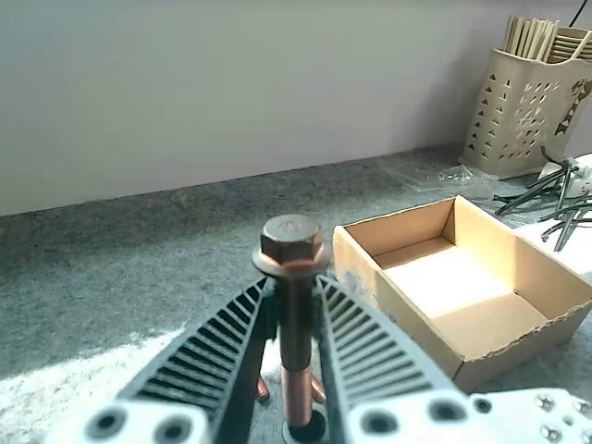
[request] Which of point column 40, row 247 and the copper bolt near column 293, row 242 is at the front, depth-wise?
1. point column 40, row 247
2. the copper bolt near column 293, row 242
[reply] 2.
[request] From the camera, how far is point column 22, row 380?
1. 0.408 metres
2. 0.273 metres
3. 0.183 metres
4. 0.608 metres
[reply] 2.
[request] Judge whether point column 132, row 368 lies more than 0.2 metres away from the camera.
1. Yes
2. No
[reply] 1.
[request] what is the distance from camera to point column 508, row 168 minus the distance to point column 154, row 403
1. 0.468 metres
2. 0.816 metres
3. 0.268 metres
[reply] 1.
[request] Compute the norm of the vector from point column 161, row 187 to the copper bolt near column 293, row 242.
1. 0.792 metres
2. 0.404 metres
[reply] 2.
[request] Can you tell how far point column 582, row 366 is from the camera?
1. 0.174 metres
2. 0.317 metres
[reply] 2.
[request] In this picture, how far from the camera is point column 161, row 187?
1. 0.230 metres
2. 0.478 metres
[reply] 2.
